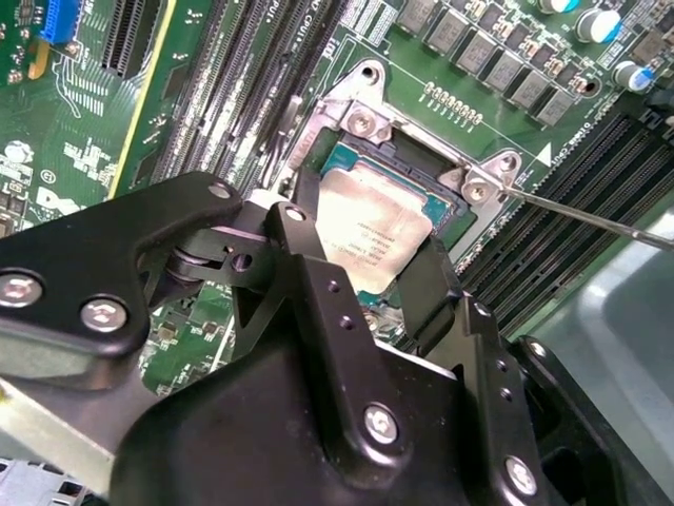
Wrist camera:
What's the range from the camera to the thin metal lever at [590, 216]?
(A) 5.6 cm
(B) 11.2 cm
B
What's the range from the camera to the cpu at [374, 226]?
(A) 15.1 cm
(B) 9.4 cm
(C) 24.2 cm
A
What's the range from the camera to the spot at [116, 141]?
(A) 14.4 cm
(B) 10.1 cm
A
